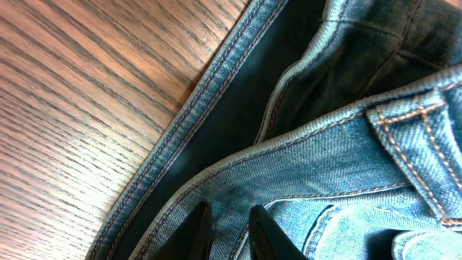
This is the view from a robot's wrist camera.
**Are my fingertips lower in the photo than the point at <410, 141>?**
yes

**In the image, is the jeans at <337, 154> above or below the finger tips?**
above

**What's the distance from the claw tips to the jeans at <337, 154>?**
4.8 cm

